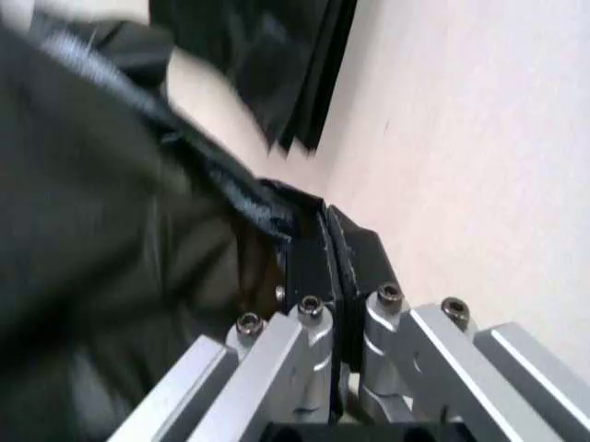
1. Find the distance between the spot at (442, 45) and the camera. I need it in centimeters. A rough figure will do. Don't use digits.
Thirty-one centimetres
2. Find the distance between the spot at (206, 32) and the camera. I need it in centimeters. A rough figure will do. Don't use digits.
Forty-two centimetres
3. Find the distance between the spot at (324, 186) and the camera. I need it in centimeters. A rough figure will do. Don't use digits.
Forty-four centimetres
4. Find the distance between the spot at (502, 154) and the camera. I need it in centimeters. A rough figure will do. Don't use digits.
Thirty-two centimetres
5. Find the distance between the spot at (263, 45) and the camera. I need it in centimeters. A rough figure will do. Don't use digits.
Thirty-five centimetres
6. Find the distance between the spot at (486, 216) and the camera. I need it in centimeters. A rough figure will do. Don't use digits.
Thirty-five centimetres
